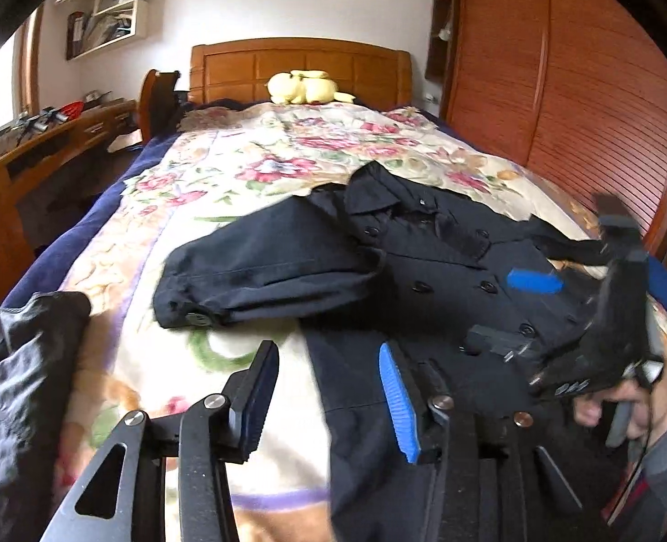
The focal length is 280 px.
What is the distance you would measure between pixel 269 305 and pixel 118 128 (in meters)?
1.691

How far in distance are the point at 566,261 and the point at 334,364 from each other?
54.2 centimetres

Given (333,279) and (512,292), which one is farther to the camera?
(512,292)

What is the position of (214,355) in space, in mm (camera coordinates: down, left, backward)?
(80, 113, -244)

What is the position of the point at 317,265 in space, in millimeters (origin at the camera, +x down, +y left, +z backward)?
(-4, 13, -221)

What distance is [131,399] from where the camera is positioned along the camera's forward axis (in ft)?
0.623

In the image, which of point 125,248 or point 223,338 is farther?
point 125,248

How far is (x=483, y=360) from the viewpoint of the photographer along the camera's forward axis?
9.66 inches

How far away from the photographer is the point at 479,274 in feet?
1.196

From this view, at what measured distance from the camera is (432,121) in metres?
1.407

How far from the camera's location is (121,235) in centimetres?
39.4

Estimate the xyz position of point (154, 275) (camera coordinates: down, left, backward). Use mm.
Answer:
(4, 240, -325)

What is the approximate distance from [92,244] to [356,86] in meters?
1.708

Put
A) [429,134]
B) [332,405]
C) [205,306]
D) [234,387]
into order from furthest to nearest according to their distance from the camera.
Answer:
[429,134] > [205,306] > [332,405] > [234,387]

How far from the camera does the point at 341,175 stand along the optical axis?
631 millimetres

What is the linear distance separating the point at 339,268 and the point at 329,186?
0.323 m

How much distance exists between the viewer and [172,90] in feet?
3.303

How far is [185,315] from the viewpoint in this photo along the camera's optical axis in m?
0.250

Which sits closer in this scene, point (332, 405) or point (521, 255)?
point (332, 405)

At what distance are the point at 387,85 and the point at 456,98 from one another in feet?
1.575

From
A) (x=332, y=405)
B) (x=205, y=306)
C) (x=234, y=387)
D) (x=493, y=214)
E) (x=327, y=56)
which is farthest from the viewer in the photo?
(x=327, y=56)

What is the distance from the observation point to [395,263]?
368mm

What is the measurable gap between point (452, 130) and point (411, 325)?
1.422 meters
